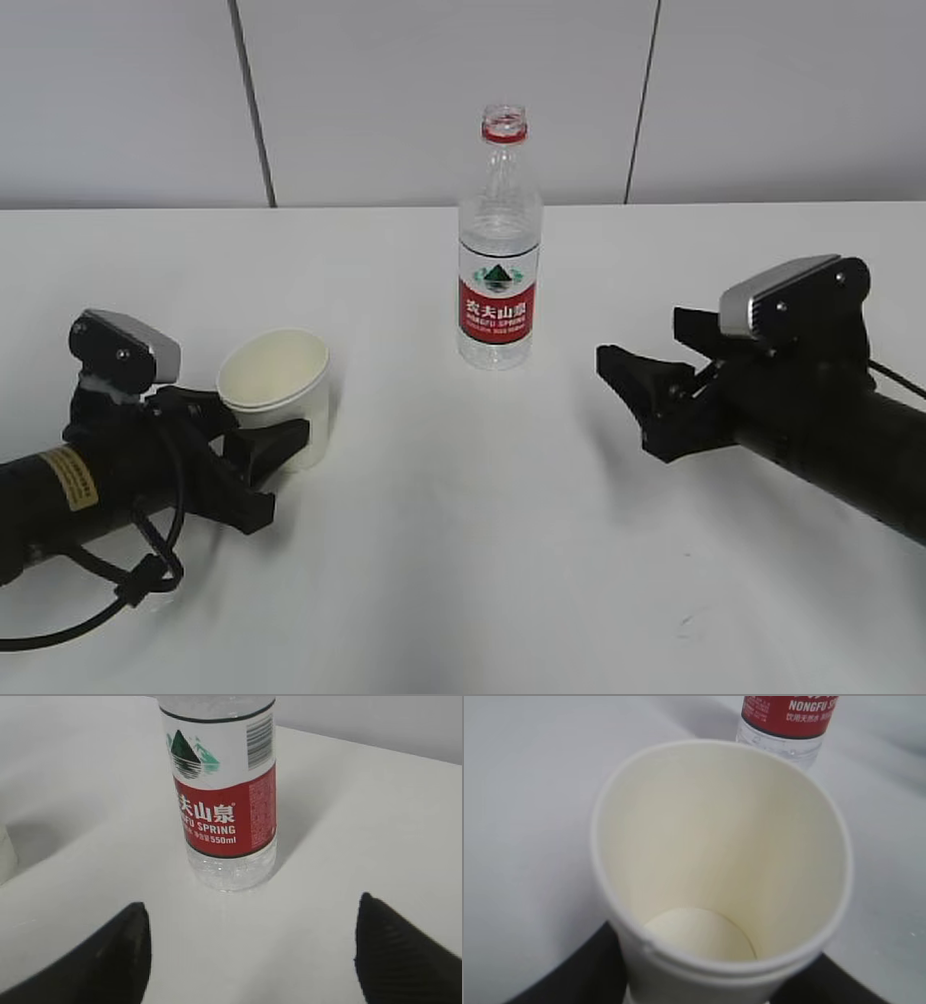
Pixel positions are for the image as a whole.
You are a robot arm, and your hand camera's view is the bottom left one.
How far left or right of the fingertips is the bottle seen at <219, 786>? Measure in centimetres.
1.7 centimetres left

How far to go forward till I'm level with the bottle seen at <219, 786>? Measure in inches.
About 4.6 inches

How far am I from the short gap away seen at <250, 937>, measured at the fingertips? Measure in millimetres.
About 130 millimetres

